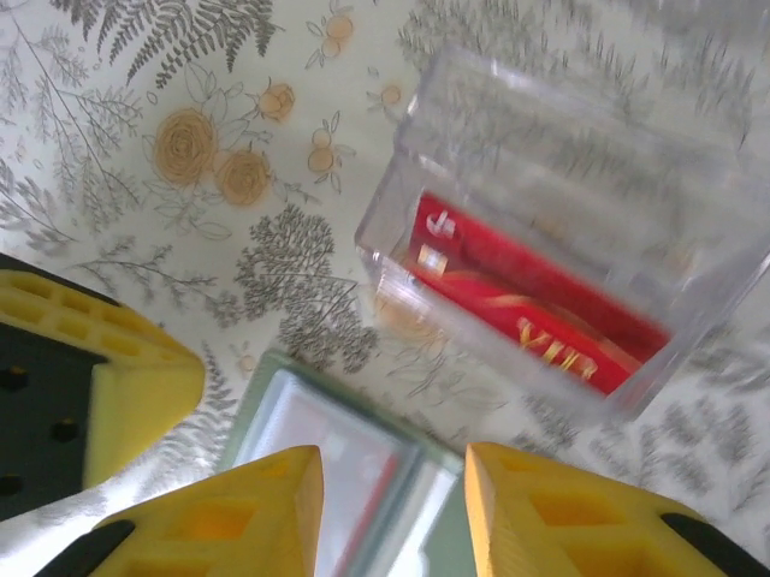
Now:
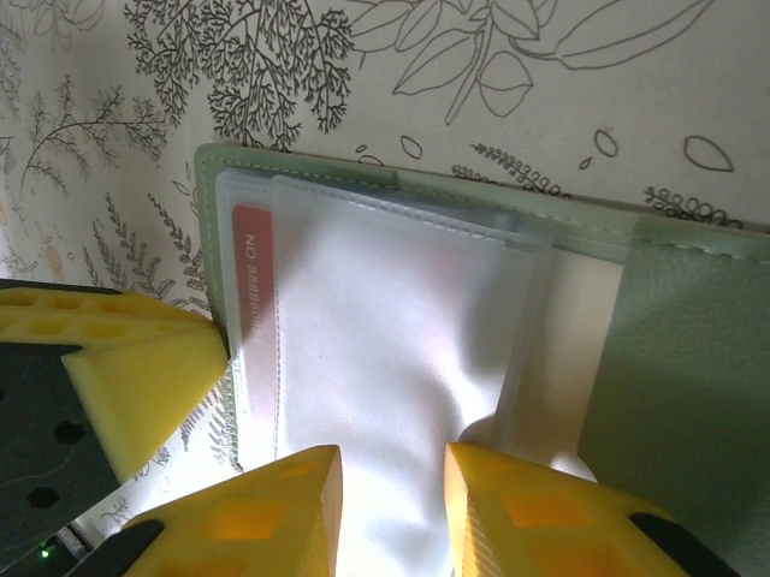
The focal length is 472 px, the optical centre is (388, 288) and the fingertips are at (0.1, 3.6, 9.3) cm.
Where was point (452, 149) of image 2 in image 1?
[406, 408]
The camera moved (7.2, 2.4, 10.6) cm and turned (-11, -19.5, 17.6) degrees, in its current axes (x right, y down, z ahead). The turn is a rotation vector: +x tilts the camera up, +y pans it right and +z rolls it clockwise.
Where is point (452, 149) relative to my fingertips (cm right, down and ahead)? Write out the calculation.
Match in image 1: (406, 408)
Lens distortion: small
Corrected for the turn = (406, 408) rotated by (11, 19.5, -17.6) degrees = (595, 284)
Parallax in x = 595 − 452 = 143 px
Pixels from centre = 595 − 388 = 207 px
Depth = (focal length × move right − pixels from centre × move ahead) ÷ parallax = (472 × 7.2 − 207 × 10.6) ÷ 143 = (3398.4 − 2194.2) ÷ 143 = 1204.2 ÷ 143 = 8.4 cm
Right of the camera = (x − centre x) × depth ÷ focal length = (452 − 388) × 8.4 ÷ 472 = 1.1 cm
Down from the camera = (y − centre y) × depth ÷ focal length = (149 − 288) × 8.4 ÷ 472 = -2.5 cm
From the fingertips = (right, down, depth) − fingertips = (1.1, -2.5, 8.4) − (0.1, 3.6, 9.3) = (1.0, -6.1, -0.9) cm
Between the fingers? no
